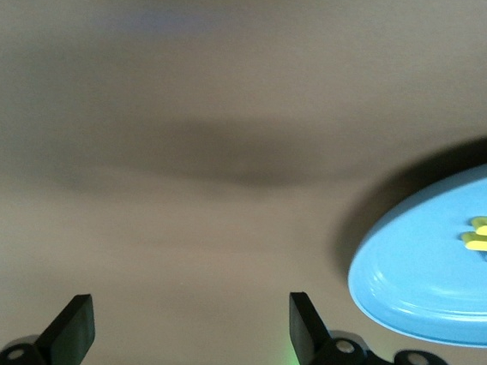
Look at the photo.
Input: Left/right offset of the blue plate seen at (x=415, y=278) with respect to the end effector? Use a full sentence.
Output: For the fingers to line up with the blue plate, the hand should shift 162 mm to the right.
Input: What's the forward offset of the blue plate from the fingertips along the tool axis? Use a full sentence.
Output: For the fingertips to be even with the blue plate, the arm must advance 78 mm.
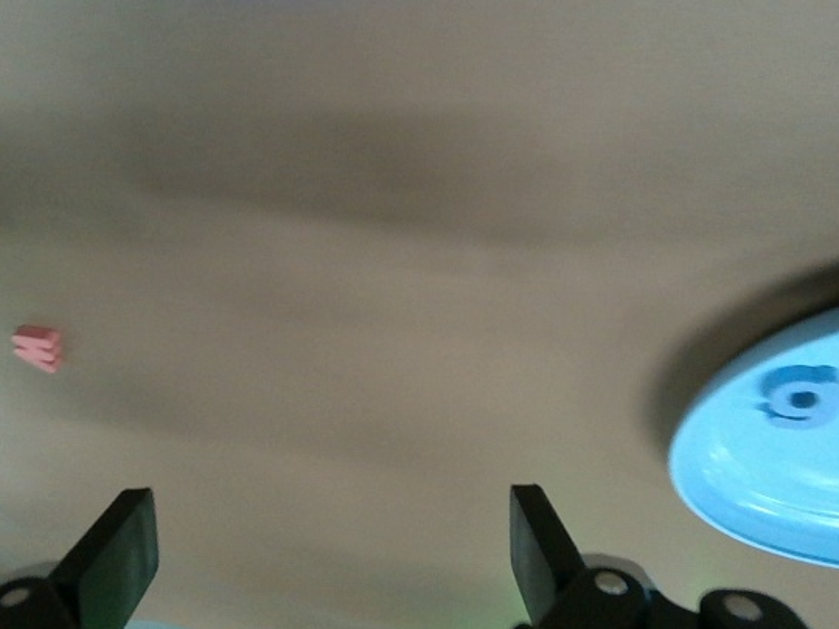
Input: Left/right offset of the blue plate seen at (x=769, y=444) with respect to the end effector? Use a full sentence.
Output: For the fingers to line up with the blue plate, the hand should shift 190 mm to the right.
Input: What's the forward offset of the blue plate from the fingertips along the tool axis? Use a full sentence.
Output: For the fingertips to be even with the blue plate, the arm must advance 100 mm.
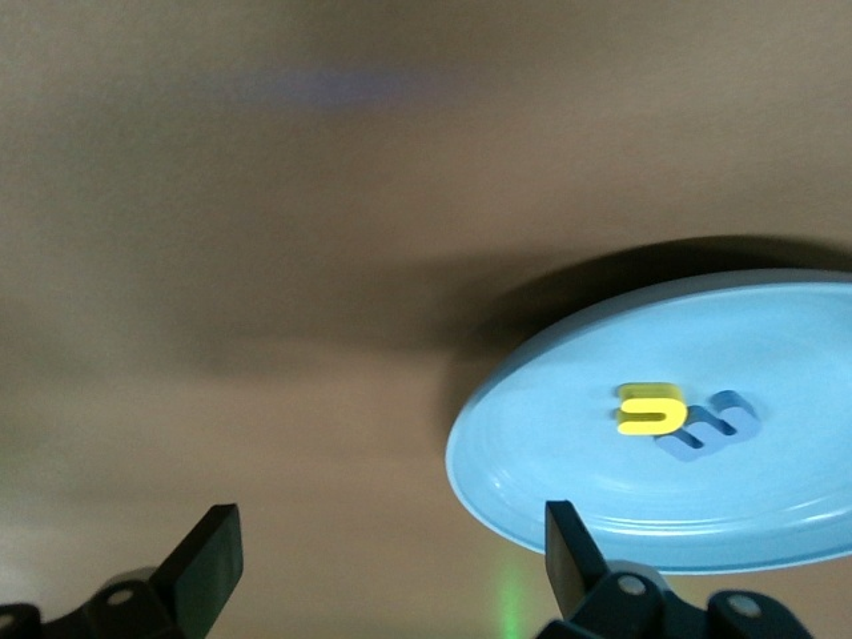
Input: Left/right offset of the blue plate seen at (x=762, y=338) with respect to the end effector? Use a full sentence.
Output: For the fingers to line up with the blue plate, the hand should shift 123 mm to the right.
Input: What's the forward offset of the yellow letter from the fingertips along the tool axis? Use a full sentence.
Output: For the fingertips to be even with the yellow letter, the arm must advance 31 mm.
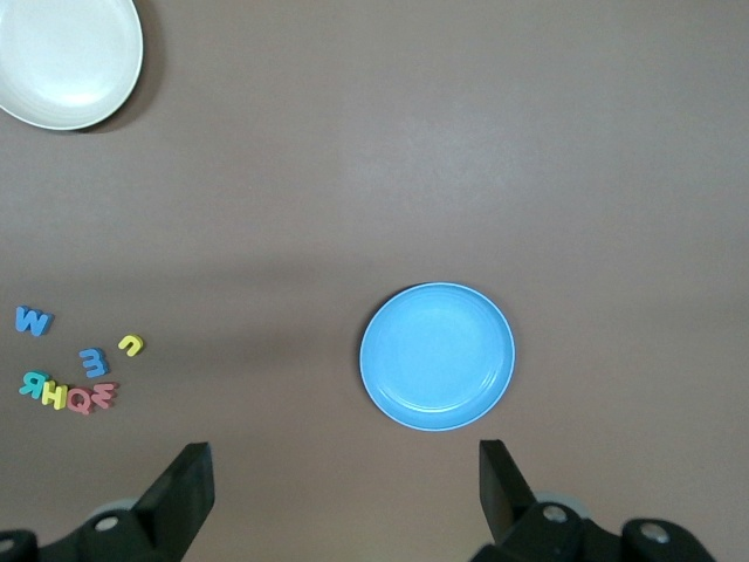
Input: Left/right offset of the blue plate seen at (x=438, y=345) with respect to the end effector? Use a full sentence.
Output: For the fingers to line up with the blue plate, the hand should shift 94 mm to the right.
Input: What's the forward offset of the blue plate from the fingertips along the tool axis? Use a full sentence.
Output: For the fingertips to be even with the blue plate, the arm must advance 421 mm.
